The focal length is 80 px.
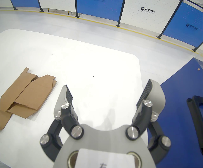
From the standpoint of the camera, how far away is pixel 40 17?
2267mm

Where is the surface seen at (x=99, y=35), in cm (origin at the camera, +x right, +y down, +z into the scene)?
(-10.7, -119.9, 199.4)

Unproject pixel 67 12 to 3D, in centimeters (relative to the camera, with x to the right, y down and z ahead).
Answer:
(-133.0, -251.7, 260.8)

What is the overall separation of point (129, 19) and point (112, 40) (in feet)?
3.505

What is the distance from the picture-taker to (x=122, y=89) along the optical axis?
1.056ft

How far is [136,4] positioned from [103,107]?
2.850 metres

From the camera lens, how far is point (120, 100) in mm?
290

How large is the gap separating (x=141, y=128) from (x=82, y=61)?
1.238ft

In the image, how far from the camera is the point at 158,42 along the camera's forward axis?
91.08 inches

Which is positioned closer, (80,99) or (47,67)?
(80,99)

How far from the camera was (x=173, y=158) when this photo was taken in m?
0.171

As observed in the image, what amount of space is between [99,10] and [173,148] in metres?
3.211

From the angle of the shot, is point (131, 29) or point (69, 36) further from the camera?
point (131, 29)

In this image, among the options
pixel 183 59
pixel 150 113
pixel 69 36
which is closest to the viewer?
pixel 150 113

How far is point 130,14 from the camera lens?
7.106 feet

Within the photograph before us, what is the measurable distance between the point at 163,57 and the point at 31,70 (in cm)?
243.6

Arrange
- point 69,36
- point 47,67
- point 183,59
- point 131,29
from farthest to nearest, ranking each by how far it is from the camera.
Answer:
1. point 131,29
2. point 183,59
3. point 69,36
4. point 47,67

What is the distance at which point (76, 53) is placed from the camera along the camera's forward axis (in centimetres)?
41.5

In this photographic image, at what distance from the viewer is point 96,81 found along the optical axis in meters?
0.327

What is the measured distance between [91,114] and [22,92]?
0.863 feet

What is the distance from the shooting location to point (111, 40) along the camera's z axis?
1918 mm

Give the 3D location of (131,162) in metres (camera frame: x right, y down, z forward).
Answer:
(0.016, 0.048, 0.042)
